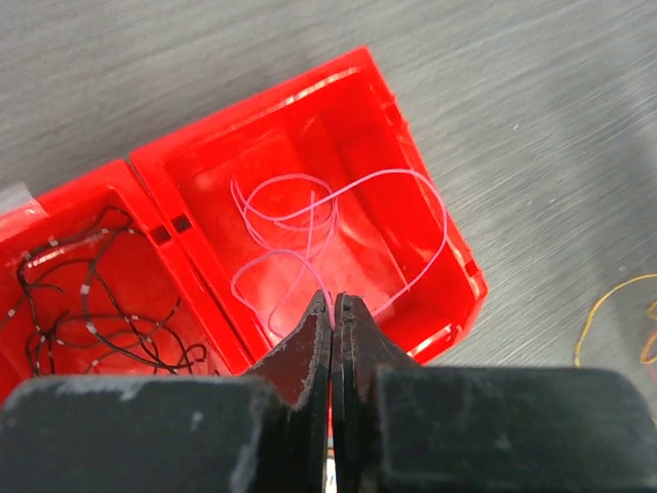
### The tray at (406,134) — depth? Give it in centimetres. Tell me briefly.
Around 21.6 cm.

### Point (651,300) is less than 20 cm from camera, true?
no

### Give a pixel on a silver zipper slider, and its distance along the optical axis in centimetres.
I can't see the silver zipper slider here.

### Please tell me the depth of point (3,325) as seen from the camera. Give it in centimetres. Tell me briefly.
Estimated at 23.8 cm.

